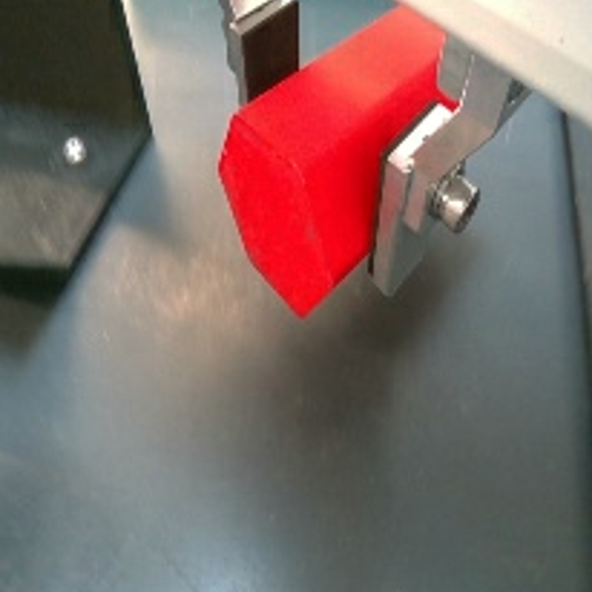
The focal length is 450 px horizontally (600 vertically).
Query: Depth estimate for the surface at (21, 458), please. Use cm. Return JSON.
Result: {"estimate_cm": 15.4}
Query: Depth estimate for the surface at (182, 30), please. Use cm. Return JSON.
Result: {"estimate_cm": 28.6}
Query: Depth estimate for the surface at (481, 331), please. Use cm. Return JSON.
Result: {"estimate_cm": 17.3}
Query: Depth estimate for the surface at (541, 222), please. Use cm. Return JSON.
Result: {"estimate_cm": 20.0}
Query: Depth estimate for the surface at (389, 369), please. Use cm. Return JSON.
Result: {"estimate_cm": 16.7}
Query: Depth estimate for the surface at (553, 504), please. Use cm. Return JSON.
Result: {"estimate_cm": 14.2}
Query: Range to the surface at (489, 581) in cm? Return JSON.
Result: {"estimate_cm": 13.2}
